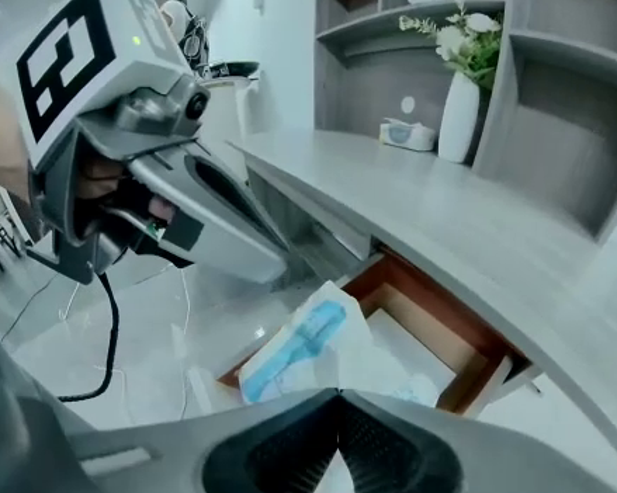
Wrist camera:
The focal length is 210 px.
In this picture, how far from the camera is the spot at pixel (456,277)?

11.1 centimeters

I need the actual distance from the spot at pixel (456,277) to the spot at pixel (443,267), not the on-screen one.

1.1 centimeters

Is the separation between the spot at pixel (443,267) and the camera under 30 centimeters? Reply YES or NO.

YES

